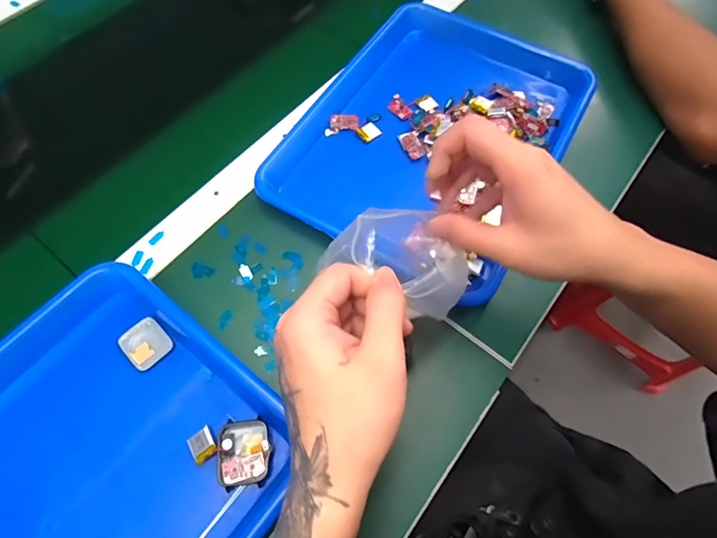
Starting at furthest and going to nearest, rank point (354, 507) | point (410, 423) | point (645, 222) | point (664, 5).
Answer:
point (645, 222) → point (664, 5) → point (410, 423) → point (354, 507)

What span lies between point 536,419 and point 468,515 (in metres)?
0.17

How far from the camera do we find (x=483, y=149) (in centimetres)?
25.1

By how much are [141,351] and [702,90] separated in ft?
1.90

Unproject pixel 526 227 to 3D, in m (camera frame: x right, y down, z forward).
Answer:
(0.102, -0.025, 0.255)

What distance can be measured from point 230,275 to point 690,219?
0.68m

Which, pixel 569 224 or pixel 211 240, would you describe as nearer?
pixel 569 224

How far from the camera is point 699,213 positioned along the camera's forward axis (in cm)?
62.3

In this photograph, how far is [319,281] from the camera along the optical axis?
0.23 metres

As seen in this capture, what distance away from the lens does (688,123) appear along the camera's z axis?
1.410ft

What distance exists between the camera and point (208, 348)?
0.34 metres

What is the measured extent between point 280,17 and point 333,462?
1.28 meters

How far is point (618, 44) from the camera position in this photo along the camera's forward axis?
50.0 cm

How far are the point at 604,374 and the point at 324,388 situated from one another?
105.3 centimetres

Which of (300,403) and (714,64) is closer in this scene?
(300,403)

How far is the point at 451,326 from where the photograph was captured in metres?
0.38

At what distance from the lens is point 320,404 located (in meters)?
0.21

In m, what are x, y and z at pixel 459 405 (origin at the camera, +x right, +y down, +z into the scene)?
(0.084, 0.112, 0.352)

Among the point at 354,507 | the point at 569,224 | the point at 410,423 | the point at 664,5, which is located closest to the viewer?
the point at 354,507

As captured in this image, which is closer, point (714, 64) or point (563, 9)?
point (714, 64)

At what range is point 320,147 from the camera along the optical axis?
1.485 ft

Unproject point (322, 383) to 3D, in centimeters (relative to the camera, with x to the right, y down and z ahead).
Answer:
(-1.7, 5.4, 20.5)

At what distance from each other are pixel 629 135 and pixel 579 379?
728mm
